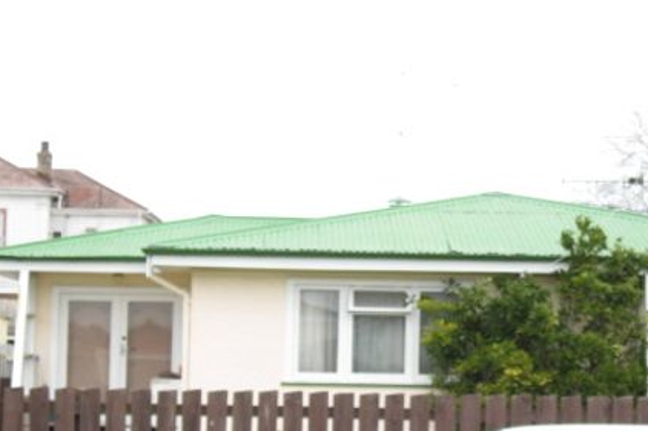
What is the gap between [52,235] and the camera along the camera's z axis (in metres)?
54.0

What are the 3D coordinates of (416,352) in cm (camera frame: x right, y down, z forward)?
(111, 164, 1803)

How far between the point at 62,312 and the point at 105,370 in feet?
3.22

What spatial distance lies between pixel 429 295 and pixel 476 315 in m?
0.95

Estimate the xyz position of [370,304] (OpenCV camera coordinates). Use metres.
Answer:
(0.56, 1.07, 18.13)

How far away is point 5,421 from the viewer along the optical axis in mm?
13890

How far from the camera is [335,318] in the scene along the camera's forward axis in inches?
715

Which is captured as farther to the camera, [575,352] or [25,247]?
[25,247]

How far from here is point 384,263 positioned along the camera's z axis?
17.6m

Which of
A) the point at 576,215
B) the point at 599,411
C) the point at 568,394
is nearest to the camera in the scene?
the point at 599,411

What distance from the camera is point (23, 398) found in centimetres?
1394

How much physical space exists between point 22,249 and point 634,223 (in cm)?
798

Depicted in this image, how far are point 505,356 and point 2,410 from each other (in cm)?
572

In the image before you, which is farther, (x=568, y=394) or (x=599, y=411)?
(x=568, y=394)

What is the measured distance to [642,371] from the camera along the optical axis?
1707cm

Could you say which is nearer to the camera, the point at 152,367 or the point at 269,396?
the point at 269,396

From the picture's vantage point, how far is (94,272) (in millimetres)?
20076

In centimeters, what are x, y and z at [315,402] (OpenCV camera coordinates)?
(-8, 170, 1370)

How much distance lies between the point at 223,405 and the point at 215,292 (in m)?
4.34

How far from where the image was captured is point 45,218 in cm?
5301

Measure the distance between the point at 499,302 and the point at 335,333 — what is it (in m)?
2.17

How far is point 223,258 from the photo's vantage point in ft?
58.1

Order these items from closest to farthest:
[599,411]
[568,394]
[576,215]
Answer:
[599,411]
[568,394]
[576,215]
